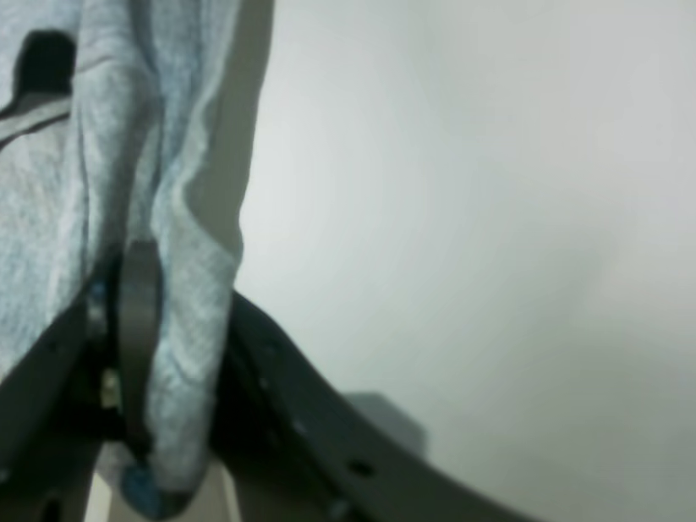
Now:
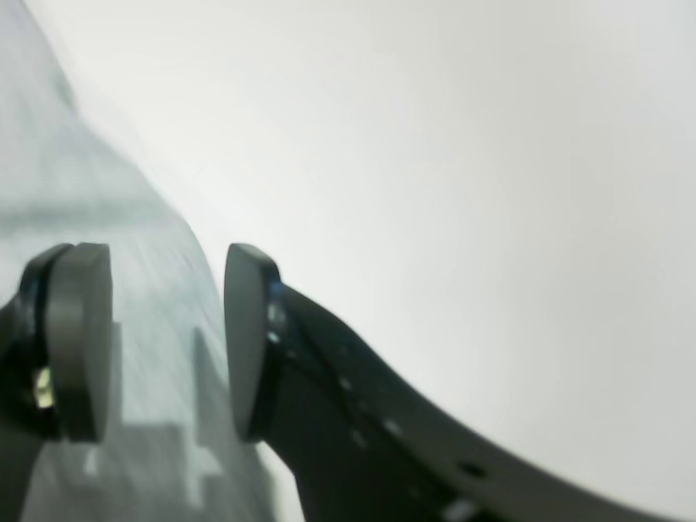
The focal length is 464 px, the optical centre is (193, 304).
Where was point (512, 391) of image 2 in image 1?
out of view
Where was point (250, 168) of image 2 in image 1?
out of view
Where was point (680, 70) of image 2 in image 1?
out of view
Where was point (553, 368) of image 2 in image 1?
out of view
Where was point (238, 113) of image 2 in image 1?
out of view
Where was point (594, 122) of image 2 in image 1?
out of view
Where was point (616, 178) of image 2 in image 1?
out of view
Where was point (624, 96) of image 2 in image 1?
out of view
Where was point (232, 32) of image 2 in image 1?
out of view
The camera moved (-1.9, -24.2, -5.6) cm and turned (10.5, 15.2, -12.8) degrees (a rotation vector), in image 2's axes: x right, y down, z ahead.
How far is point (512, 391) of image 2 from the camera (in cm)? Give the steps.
In image 1: out of view, so can't triangulate
Depth ≈ 20.0 cm
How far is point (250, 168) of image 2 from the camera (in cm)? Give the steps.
In image 1: out of view, so can't triangulate
Depth ≈ 20.5 cm
